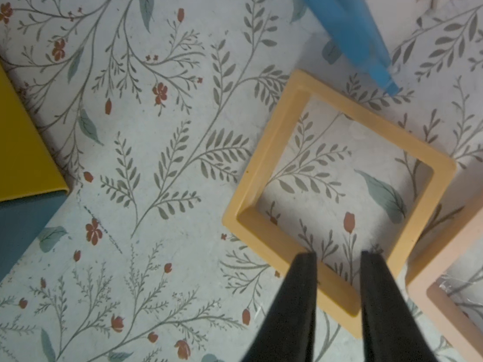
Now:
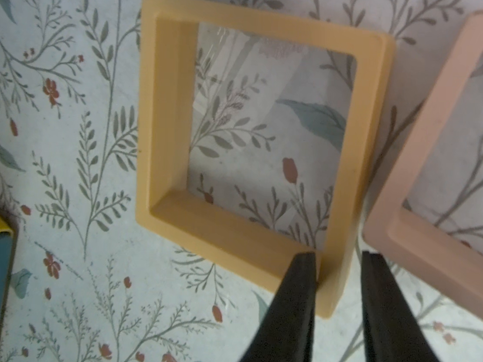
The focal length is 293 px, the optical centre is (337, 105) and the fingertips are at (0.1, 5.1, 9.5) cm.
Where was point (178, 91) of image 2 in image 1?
[283, 137]
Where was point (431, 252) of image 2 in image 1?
[447, 314]
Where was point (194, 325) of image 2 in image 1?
[220, 321]
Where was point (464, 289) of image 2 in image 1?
[464, 344]
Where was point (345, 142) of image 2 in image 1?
[409, 224]
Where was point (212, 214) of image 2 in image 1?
[278, 235]
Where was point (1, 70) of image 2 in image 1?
[117, 60]
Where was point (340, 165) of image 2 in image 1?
[400, 237]
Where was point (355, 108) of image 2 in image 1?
[423, 202]
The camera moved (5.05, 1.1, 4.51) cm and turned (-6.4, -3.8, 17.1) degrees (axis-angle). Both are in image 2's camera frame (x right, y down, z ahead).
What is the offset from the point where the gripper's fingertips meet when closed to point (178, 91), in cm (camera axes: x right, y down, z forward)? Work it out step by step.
Same point in image 1: (283, 137)
Lens distortion: small
Without the rotation = (283, 137) rotated by (6.4, 3.8, -17.1) degrees = (310, 116)
Shift in x = 310 - 178 = 132 px
Pixels from centre = 310 - 337 = -27 px
Depth = (focal length · move right - pixels from centre · move ahead) / shift = (293 · 5.05 - (-27) · 4.51) / 132 = (1479.65 - (-121.77)) / 132 = 1601.42 / 132 = 12.1 cm
Right of the camera = (x - centre x) · depth / focal length = (178 - 337) · 12.1 / 293 = -6.6 cm
Down from the camera = (y - centre y) · depth / focal length = (91 - 105) · 12.1 / 293 = -0.6 cm
From the fingertips = (right, down, depth) - fingertips = (-6.6, -0.6, 12.1) - (0.1, 5.1, 9.5) = (-6.7, -5.7, 2.6) cm
Is that point where the fingertips would close? no
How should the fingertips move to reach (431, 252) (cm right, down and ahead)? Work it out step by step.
Same point in image 1: (447, 314)
Lens distortion: small
Without the rotation = (447, 314) rotated by (6.4, 3.8, -17.1) degrees = (513, 232)
Shift in x = 513 - 431 = 82 px
Pixels from centre = 513 - 337 = 176 px
Depth = (focal length · move right - pixels from centre · move ahead) / shift = (293 · 5.05 - 176 · 4.51) / 82 = (1479.65 - 793.76) / 82 = 685.89 / 82 = 8.4 cm
Right of the camera ≈ 2.7 cm
Down from the camera ≈ 3.9 cm
From the fingertips = (right, down, depth) - fingertips = (2.7, 3.9, 8.4) - (0.1, 5.1, 9.5) = (2.6, -1.2, -1.1) cm
Is that point where the fingertips would close? maybe
